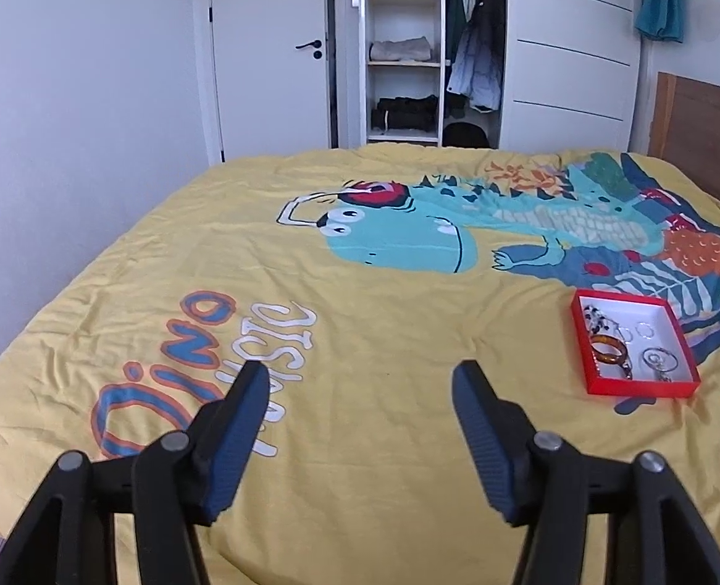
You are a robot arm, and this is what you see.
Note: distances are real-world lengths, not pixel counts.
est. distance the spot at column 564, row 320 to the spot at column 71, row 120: 1.86 meters
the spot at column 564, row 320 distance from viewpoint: 0.57 meters
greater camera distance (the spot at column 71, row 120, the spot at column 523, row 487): the spot at column 71, row 120
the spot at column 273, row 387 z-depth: 0.48 meters
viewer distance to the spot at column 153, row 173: 1.83 meters
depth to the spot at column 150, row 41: 1.52 meters
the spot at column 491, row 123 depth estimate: 1.81 meters
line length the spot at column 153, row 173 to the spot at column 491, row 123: 1.89 meters
